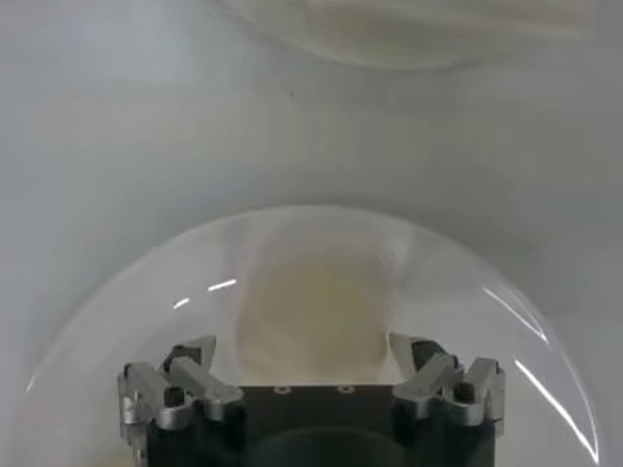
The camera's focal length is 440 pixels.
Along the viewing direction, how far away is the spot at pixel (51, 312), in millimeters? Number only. 235
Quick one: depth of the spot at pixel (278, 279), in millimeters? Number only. 232
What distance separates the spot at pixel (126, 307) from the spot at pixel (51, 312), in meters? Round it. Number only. 0.05
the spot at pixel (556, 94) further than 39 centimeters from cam no
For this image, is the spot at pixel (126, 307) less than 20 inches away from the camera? yes
